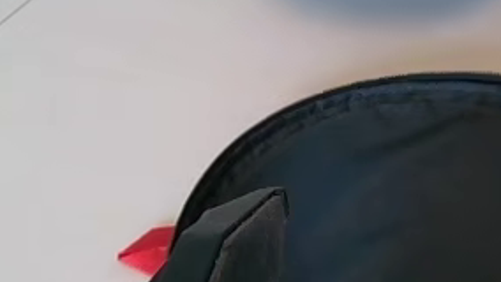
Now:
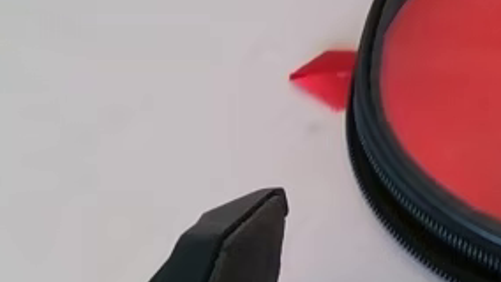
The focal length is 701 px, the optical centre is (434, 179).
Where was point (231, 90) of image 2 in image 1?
hidden
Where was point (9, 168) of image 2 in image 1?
out of view
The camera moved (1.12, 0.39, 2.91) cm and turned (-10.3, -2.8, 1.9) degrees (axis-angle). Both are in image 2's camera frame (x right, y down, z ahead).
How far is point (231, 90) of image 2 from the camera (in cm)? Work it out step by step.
Same point in image 1: hidden, so can't triangulate
Depth ≈ 27.5 cm
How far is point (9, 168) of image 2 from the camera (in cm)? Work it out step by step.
Same point in image 1: out of view, so can't triangulate
Depth ≈ 27.6 cm
